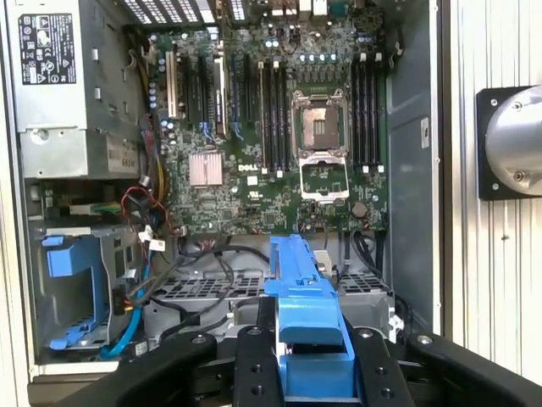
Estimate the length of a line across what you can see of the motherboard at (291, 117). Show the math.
Physical size ≈ 31.2 cm
Opposite edges: (157, 121), (385, 115)
Size in the image = √((385 - 157)² + (121 - 115)²) = 228 px
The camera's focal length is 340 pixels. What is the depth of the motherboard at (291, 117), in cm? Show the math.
Distance from the camera = focal length × physical size / size in the image = 340 × 31.2 / 228 = 46.5 cm
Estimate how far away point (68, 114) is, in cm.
31.4
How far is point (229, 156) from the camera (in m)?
0.462
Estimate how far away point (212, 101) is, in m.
0.459
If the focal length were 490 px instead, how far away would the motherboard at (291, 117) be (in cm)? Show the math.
Distance from the camera = focal length × physical size / size in the image = 490 × 31.2 / 228 = 67.1 cm
